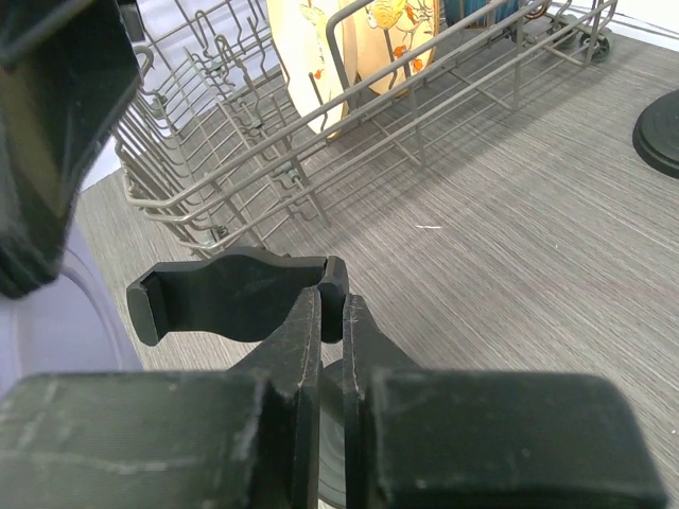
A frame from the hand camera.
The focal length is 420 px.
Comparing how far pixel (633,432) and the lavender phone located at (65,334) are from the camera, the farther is the lavender phone located at (65,334).
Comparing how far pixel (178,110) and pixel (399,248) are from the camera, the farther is pixel (178,110).
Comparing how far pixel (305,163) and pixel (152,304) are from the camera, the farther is pixel (305,163).
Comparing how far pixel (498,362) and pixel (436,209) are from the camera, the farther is pixel (436,209).
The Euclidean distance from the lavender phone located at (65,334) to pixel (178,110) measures 64.1 cm.
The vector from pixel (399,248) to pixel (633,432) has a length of 36.9 cm.
